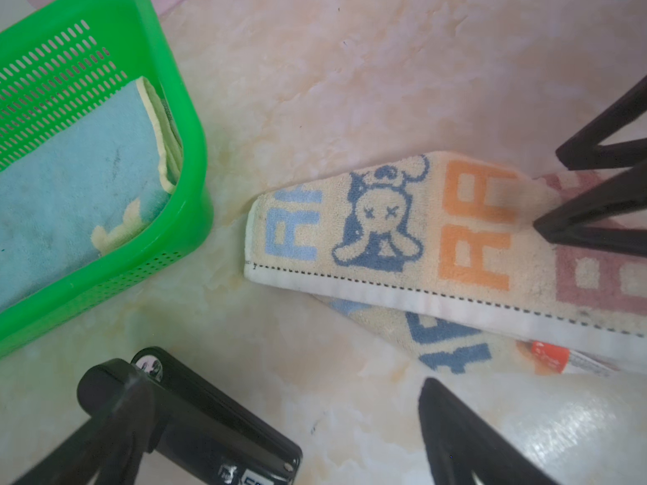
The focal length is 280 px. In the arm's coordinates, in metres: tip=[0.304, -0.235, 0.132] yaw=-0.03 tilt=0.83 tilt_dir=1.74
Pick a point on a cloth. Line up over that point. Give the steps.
Cloth: at (414, 235)
Spot straight below the gripper: (316, 366)
Error right in the image: about 0.073 m
Error up in the image: about 0.077 m
Image right, in the arm's axes = (cos(yaw), sin(yaw)) = (cos(-0.03), sin(-0.03)) = (1.000, -0.030)
Image up, in the arm's axes = (-sin(yaw), cos(yaw)) = (0.030, 1.000)
Move = error right * image right + error up * image up = 0.073 * (1.000, -0.030) + 0.077 * (0.030, 1.000) = (0.075, 0.075) m
New position = tip + move = (0.304, -0.235) + (0.075, 0.075) = (0.379, -0.160) m
Length of the move = sqrt(0.075^2 + 0.075^2) = 0.106 m
Lined up before the move (within 0.02 m)? 0.106 >= 0.02, so no
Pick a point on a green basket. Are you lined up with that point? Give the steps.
Green basket: at (38, 76)
Spot straight below the gripper: (316, 366)
Error right in the image: about -0.262 m
Error up in the image: about 0.254 m
Image right, in the arm's axes = (cos(yaw), sin(yaw)) = (cos(-0.03), sin(-0.03)) = (1.000, -0.030)
Image up, in the arm's axes = (-sin(yaw), cos(yaw)) = (0.030, 1.000)
Move = error right * image right + error up * image up = -0.262 * (1.000, -0.030) + 0.254 * (0.030, 1.000) = (-0.254, 0.262) m
New position = tip + move = (0.304, -0.235) + (-0.254, 0.262) = (0.050, 0.027) m
Length of the move = sqrt((-0.254)^2 + 0.262^2) = 0.365 m
Lined up (within 0.02 m)? 0.365 >= 0.02, so no
